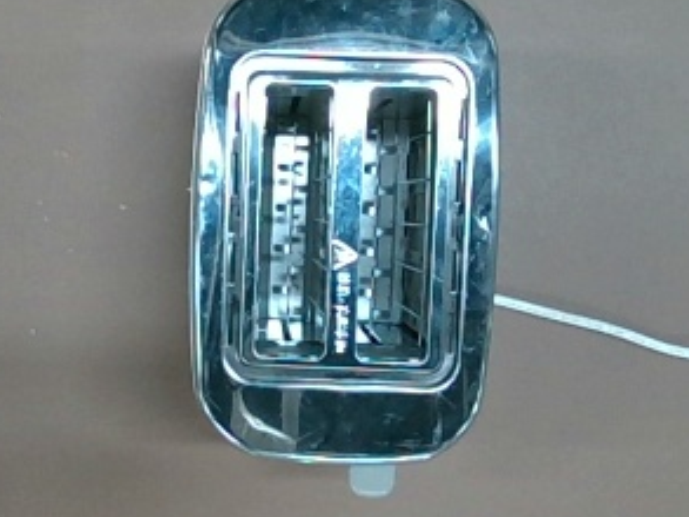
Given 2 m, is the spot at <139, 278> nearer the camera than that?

Yes

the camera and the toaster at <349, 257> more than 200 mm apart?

Yes

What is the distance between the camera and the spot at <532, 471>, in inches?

26.2 in

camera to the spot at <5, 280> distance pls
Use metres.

0.624 m

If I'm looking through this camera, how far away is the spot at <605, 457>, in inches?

26.3 in

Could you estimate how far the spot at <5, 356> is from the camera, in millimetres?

626 mm

